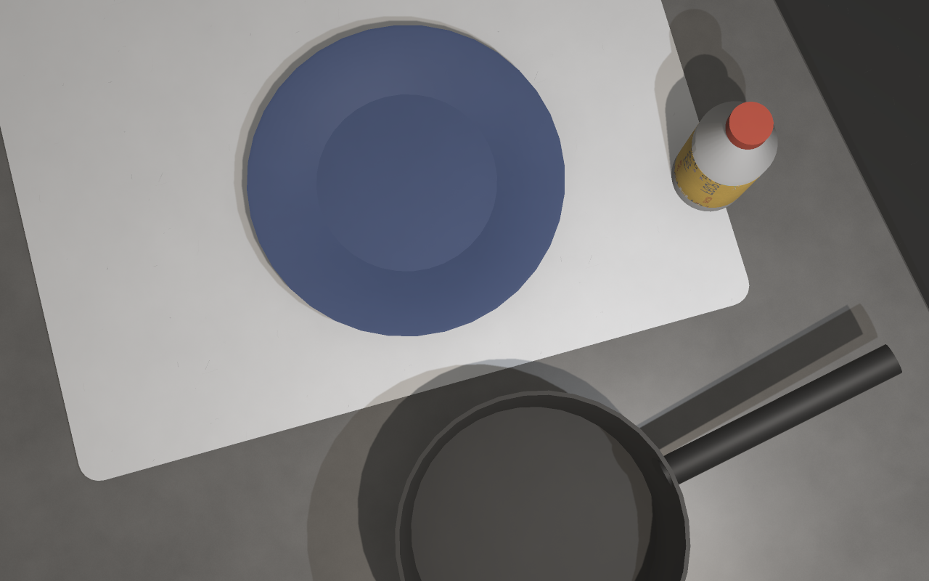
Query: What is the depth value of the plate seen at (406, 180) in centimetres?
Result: 98.9
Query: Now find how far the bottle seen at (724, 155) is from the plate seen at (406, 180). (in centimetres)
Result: 25.8
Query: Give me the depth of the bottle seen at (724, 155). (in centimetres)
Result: 86.8
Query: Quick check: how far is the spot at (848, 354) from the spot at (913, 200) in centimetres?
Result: 93.3
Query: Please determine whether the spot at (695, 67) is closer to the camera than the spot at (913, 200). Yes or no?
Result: yes
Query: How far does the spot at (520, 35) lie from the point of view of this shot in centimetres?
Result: 101.0
